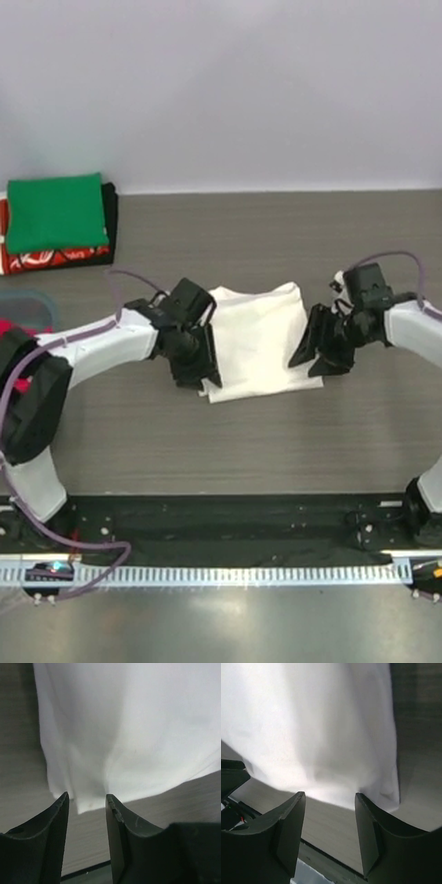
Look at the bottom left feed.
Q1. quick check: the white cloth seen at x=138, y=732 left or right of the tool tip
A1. I'd say right.

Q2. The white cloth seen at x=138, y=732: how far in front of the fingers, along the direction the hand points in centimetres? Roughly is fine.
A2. Approximately 4 cm.

